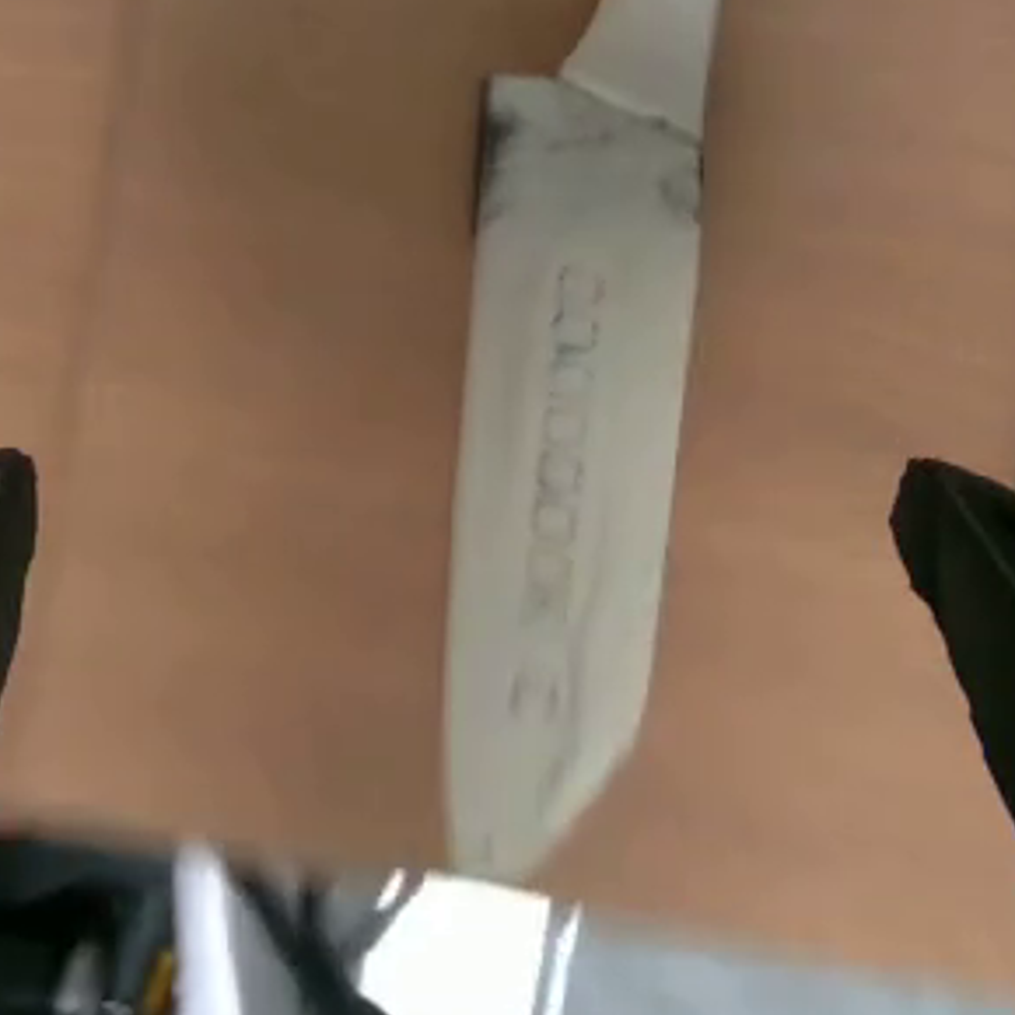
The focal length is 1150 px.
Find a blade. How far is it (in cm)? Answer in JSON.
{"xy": [568, 554], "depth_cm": 23.9}
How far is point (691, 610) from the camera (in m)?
0.25
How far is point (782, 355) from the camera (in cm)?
24.6
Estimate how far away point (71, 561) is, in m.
0.25
